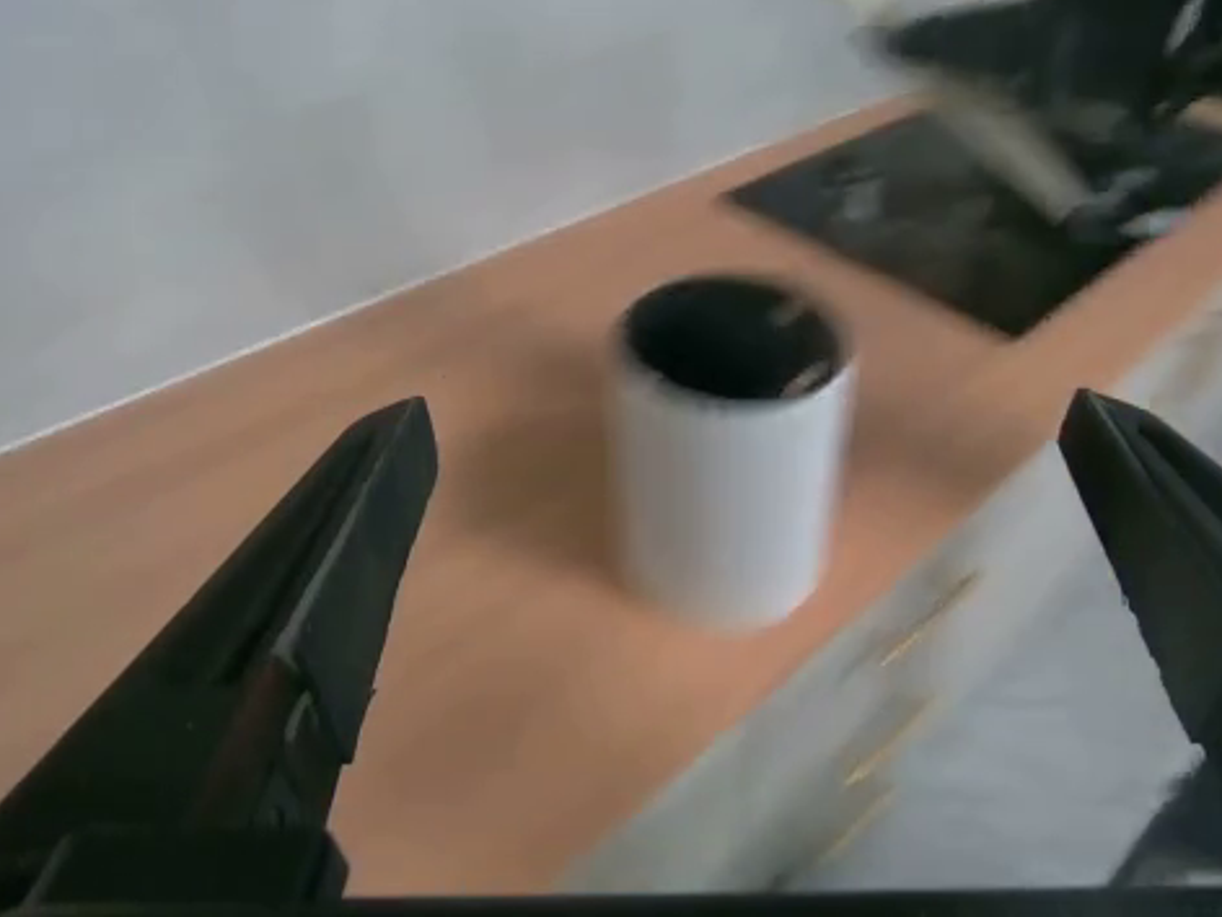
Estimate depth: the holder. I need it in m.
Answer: 0.492 m
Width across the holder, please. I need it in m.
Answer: 0.141 m
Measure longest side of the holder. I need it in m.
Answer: 0.232 m
